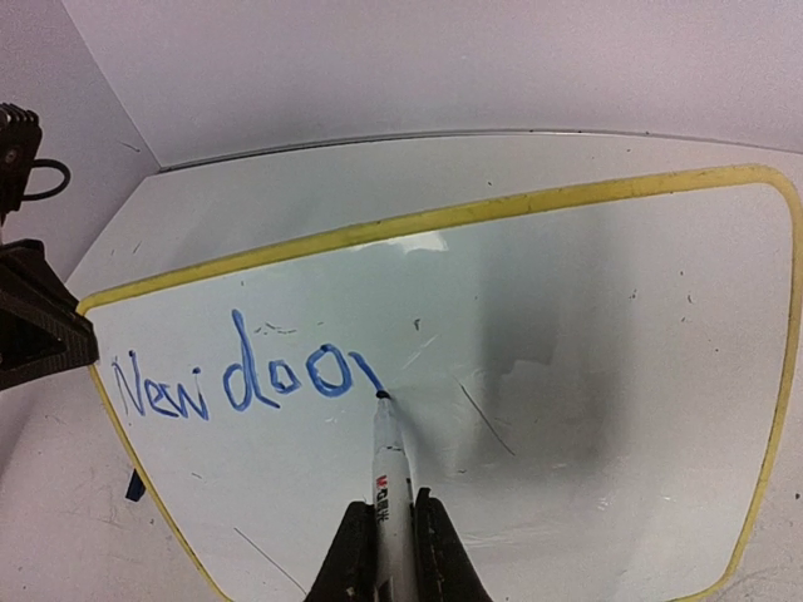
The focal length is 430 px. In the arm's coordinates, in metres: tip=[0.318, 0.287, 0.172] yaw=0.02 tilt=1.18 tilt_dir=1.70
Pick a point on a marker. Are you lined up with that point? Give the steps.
Marker: at (390, 457)
Spot straight below the gripper: (471, 572)
Offset right in the picture ≈ -0.005 m
Offset up in the picture ≈ 0.019 m
Picture right, in the arm's axes = (cos(yaw), sin(yaw)) = (cos(0.02), sin(0.02)) = (1.000, 0.020)
Picture up, in the arm's axes = (-sin(yaw), cos(yaw)) = (-0.020, 1.000)
Move = offset right × picture right + offset up × picture up = -0.005 × (1.000, 0.020) + 0.019 × (-0.020, 1.000) = (-0.005, 0.019) m
New position = tip + move = (0.318, 0.287) + (-0.005, 0.019) = (0.313, 0.306) m
Length of the move = √((-0.005)² + 0.019²) = 0.01965 m
Lined up (within 0.02 m)? 0.01965 < 0.02, so yes
